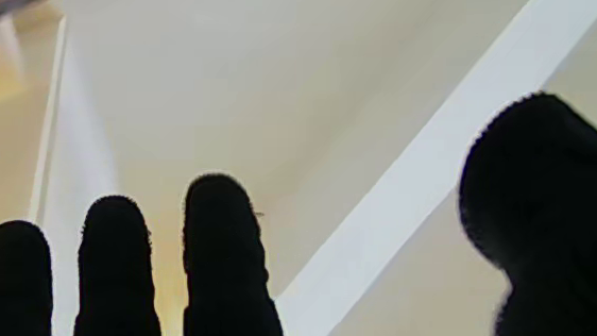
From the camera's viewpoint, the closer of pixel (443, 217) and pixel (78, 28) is pixel (78, 28).
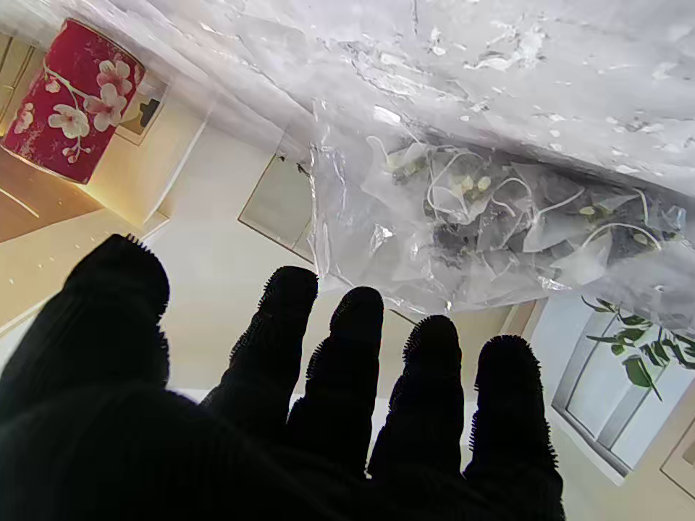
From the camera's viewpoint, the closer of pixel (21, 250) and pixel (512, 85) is pixel (512, 85).
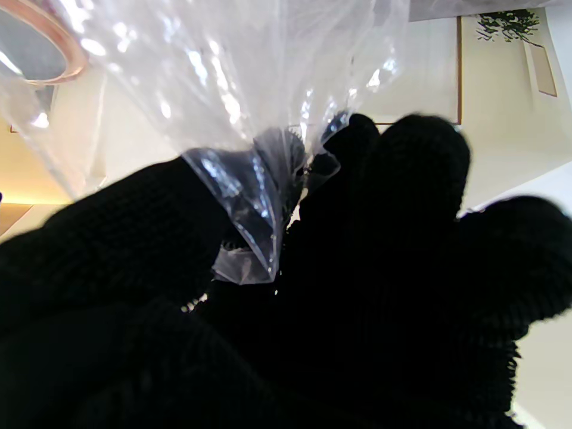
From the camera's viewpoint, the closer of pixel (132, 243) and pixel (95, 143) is pixel (132, 243).
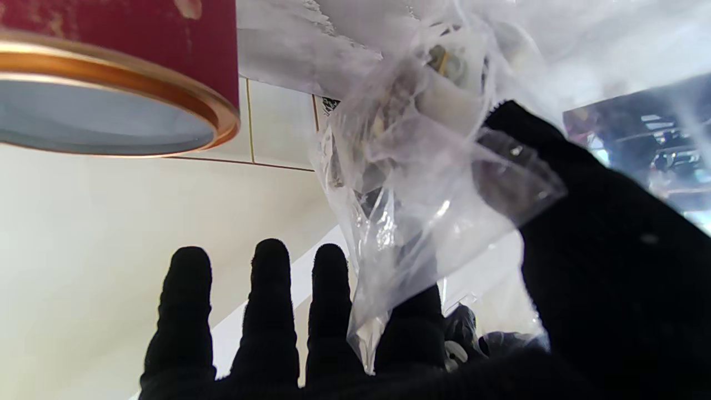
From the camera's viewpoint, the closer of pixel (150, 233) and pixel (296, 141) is pixel (150, 233).
